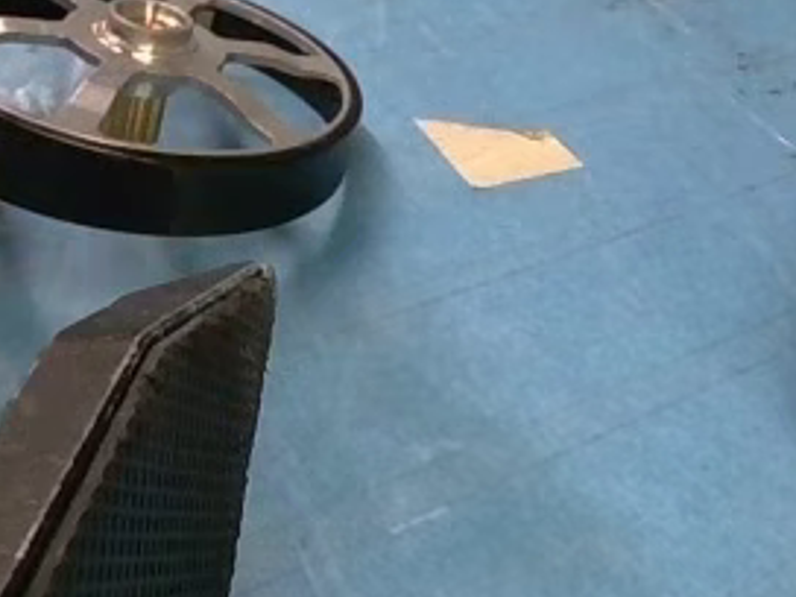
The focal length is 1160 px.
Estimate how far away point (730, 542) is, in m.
0.16
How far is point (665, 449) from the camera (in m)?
0.17
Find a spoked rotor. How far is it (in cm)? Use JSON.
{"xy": [121, 89], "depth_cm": 19.4}
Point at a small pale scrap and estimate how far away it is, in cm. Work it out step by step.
Location: (496, 150)
Endpoints: (440, 152), (580, 166)
Apparent size = √((580 − 440)² + (166 − 152)²) = 141 px
Real size ≈ 2.9 cm
Distance from the camera = focal length × real size ÷ apparent size = 1160 × 2.9 ÷ 141 = 23.9 cm
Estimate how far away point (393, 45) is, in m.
0.27
